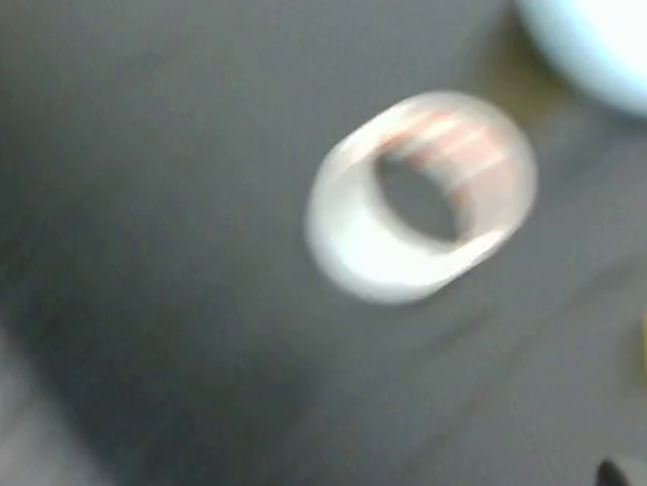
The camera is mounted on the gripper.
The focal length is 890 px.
Query: depth check: point (567, 108) vs point (322, 319), which is farther
Result: point (567, 108)
Query: What distance separates point (206, 34) from the camera in cm? Just the number.
Result: 52.1
Query: Tell me which of point (67, 212) and point (271, 52) is more distant from the lens.
Result: point (271, 52)
Query: Let me know the depth of point (25, 70). (in cm) Just the number.
Result: 48.4
Query: Distance of point (27, 12) from the lens in cm? Just the number.
Result: 50.0
